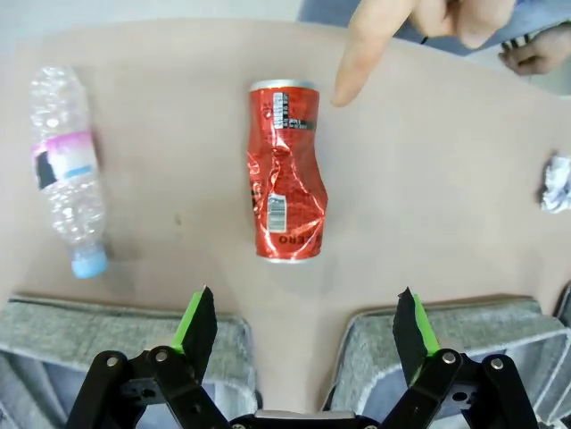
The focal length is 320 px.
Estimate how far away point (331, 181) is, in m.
0.269
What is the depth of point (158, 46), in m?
0.226
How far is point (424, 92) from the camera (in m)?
0.259
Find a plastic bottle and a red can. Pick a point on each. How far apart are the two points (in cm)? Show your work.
Plastic bottle: at (67, 164), depth ≈ 19.3 cm
Red can: at (285, 171), depth ≈ 21.6 cm
Offset across the image ≈ 15.8 cm
Depth offset = 21.6 - 19.3 = 2.3 cm
Straight-line distance = √(offset across the image² + depth offset²) = √(15.8² + 2.3²) = 16.0 cm
